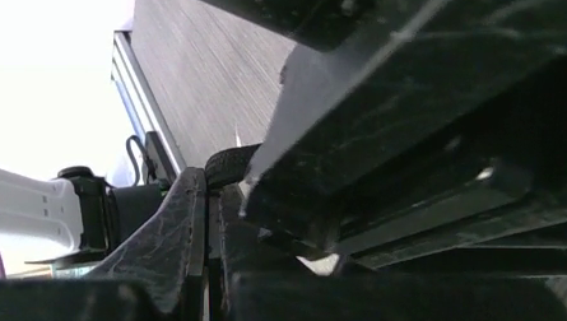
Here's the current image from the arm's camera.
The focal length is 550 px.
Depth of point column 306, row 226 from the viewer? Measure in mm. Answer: roughly 84 mm
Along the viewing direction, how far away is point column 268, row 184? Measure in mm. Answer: roughly 80 mm
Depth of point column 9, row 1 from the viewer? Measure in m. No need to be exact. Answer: roughly 0.65 m
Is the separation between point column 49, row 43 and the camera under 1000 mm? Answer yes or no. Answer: yes
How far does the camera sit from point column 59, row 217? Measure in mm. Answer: roughly 435 mm
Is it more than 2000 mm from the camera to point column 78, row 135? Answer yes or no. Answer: no
